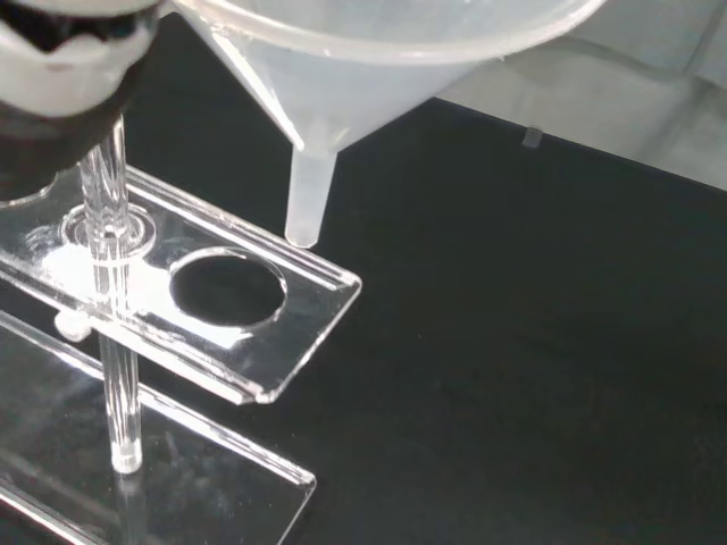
Using depth, how far is the spot at (443,494) from the spot at (14,341) (cm)? Don't use digits.
Answer: Twenty-nine centimetres
So how far away from us is the spot at (443,494) in this picture (cm)? Don't use digits.
Answer: Forty-three centimetres
Camera distance of the spot at (340,353) (cm)? Don't use digits.
Answer: Forty-nine centimetres
Tell me the distance from the camera to the spot at (301,378). Answer in cm. Don't use digits.
Answer: Forty-seven centimetres
From this vantage point, how far off is the spot at (169,270) (cm)? Don't use digits.
Answer: Twenty-seven centimetres
Looking at this photo, what's the depth of the spot at (225,94) (cm)? Don't use digits.
Answer: Seventy-two centimetres
What is the distance between the camera and the spot at (308,425) (cm)? Don't use digits.
Answer: Forty-five centimetres
